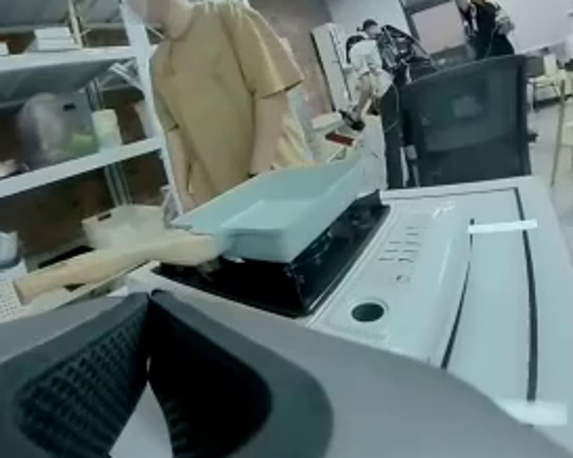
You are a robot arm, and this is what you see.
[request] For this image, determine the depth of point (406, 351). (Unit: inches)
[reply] roughly 8.4 inches
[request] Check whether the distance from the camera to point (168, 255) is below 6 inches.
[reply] no
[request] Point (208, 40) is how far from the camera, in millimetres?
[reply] roughly 782 millimetres
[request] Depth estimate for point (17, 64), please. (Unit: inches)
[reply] roughly 26.3 inches
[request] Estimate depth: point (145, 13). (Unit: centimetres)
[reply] roughly 73.6 centimetres
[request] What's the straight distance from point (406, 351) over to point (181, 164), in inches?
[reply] roughly 38.7 inches
